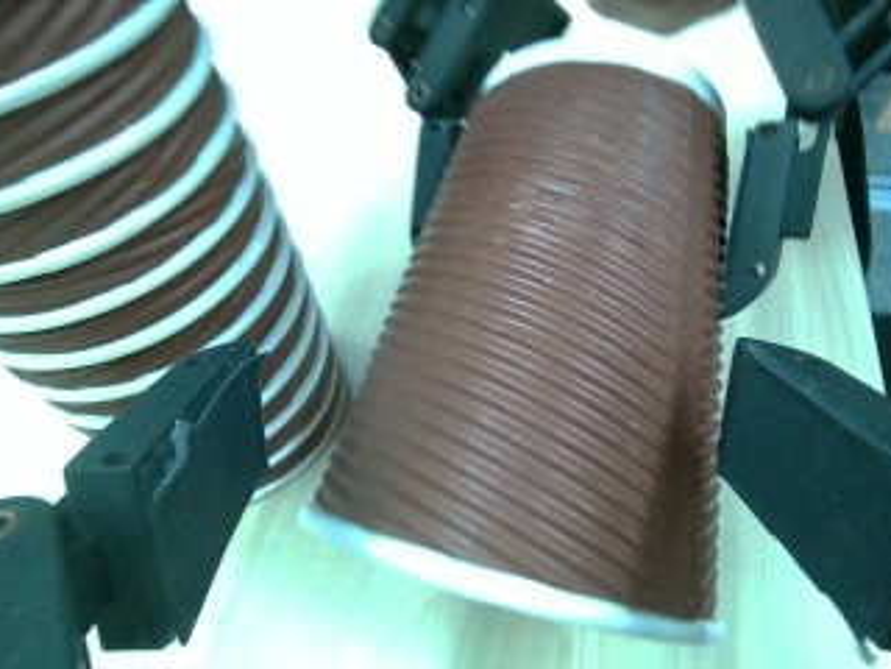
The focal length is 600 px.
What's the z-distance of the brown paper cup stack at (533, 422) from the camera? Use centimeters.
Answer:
roughly 9.4 cm
